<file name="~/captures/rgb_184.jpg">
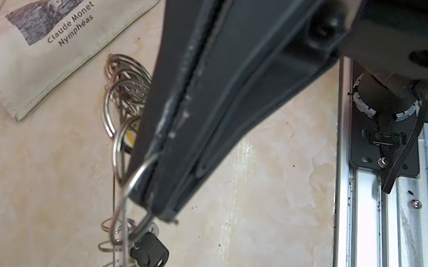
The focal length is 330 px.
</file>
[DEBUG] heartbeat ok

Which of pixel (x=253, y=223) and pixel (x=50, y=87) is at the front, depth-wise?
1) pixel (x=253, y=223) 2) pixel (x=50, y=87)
1
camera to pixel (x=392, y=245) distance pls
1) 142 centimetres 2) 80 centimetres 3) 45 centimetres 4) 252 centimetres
3
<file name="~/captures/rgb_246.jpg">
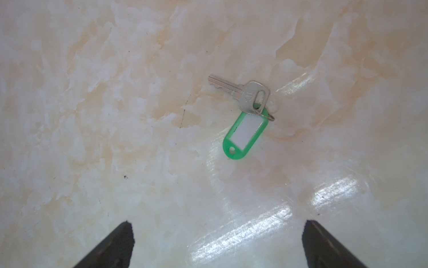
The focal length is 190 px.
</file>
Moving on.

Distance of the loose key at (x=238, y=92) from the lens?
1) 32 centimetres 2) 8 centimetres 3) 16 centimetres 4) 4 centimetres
3
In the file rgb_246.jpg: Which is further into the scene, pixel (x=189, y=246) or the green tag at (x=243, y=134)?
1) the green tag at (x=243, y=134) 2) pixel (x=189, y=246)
2
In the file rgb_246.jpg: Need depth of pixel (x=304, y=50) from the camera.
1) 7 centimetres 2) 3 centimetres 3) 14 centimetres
3
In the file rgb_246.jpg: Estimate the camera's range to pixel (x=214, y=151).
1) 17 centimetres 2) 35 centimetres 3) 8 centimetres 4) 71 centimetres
1
